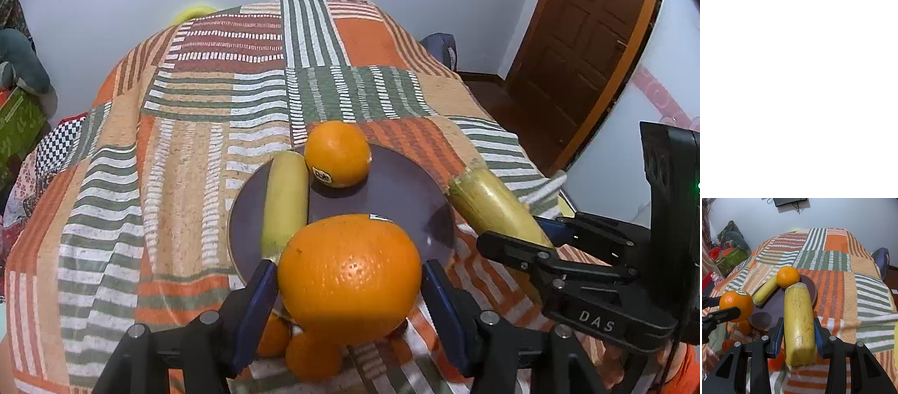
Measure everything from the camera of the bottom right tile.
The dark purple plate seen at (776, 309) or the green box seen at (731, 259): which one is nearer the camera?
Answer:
Closer: the dark purple plate
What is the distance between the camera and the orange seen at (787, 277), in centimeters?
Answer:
Its depth is about 23.2 cm.
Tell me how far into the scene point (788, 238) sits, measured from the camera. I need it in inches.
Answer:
Somewhere near 17.9 in.
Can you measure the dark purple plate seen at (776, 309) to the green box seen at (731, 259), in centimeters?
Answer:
Close to 146.3 cm.
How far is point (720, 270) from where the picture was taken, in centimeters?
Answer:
It's about 116.9 cm away.
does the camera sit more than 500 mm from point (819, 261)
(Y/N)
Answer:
N
